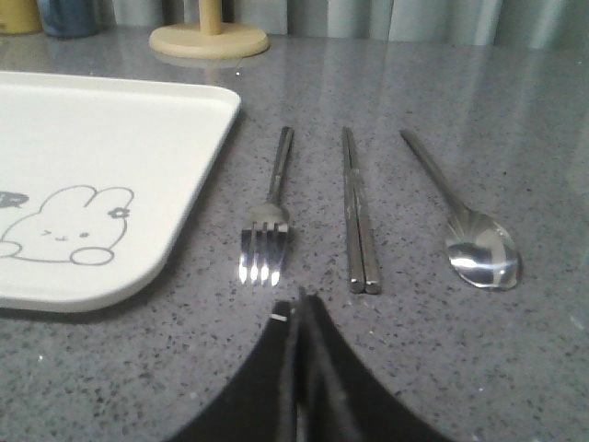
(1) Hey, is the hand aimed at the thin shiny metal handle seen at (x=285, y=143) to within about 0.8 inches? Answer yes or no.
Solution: yes
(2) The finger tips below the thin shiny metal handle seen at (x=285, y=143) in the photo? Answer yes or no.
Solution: yes
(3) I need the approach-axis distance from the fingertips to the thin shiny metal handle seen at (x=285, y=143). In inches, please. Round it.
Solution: 9 inches
